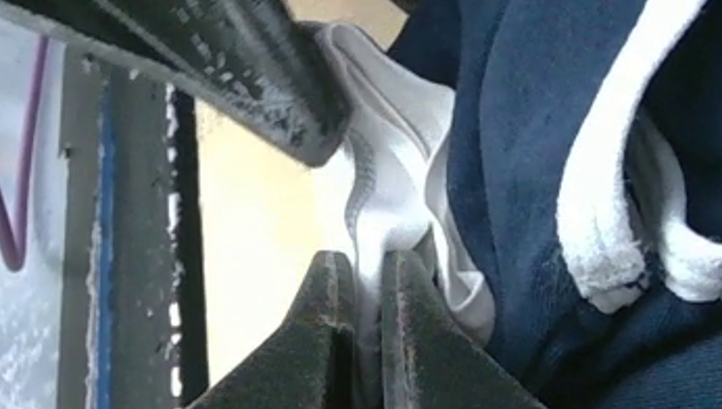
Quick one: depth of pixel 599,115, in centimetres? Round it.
10 cm
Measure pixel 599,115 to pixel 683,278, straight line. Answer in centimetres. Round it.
2 cm
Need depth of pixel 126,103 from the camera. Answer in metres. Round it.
0.36 m
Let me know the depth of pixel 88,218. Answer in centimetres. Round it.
36 cm
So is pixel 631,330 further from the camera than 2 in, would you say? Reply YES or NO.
YES
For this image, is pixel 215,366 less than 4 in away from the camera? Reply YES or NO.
NO
